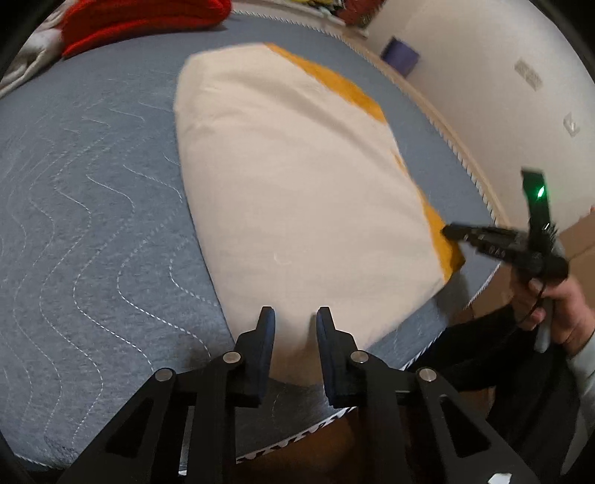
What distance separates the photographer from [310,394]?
0.190m

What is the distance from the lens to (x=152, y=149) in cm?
21.5

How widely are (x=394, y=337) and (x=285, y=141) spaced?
249mm

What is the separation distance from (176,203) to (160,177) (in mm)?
42

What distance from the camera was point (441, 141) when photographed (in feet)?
2.253

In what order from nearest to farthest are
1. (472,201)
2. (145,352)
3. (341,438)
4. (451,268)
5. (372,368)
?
(372,368)
(145,352)
(341,438)
(451,268)
(472,201)

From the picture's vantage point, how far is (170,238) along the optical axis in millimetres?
188

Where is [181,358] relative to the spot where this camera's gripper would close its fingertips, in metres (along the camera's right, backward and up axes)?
(-0.095, -0.028, -0.053)

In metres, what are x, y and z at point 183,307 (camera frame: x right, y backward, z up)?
(-0.096, -0.173, -0.046)

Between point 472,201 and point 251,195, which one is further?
point 472,201

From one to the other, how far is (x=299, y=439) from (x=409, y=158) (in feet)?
1.894

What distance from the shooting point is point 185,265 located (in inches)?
7.34

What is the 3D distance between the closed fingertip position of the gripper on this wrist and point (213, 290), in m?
0.093

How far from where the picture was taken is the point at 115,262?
160 millimetres

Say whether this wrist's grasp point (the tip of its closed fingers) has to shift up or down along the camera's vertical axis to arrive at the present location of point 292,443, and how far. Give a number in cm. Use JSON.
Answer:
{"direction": "down", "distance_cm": 14.6}

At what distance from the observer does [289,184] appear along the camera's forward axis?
176 mm

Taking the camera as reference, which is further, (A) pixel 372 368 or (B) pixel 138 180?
(B) pixel 138 180

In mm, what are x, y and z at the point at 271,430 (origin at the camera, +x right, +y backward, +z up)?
(-22, -162, -162)

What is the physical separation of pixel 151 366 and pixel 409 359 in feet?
0.953

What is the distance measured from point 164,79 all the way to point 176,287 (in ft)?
1.198

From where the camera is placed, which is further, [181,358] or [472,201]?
[472,201]

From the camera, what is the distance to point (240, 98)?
178 millimetres

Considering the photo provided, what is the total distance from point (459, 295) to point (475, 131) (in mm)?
1101

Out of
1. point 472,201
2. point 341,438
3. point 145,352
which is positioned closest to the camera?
point 145,352

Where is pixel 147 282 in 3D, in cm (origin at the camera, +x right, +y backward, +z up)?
(-12.9, -16.7, -2.5)

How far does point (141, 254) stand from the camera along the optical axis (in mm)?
172

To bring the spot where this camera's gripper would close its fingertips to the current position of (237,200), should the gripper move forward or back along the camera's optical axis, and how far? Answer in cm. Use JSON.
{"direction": "forward", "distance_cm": 2.5}
